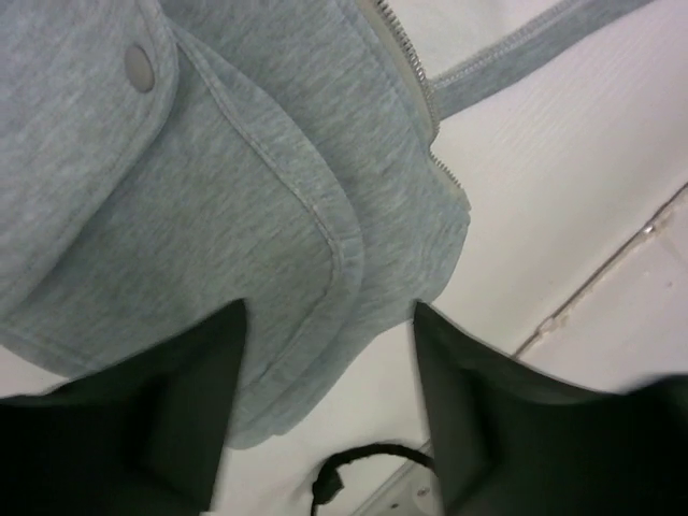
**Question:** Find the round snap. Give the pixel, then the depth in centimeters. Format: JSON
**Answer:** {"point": [138, 67], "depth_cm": 15.7}

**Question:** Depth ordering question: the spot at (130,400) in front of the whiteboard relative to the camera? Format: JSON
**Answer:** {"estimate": null}

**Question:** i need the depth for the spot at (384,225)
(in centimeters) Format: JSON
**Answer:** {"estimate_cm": 19.5}

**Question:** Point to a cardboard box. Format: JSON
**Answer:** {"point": null}

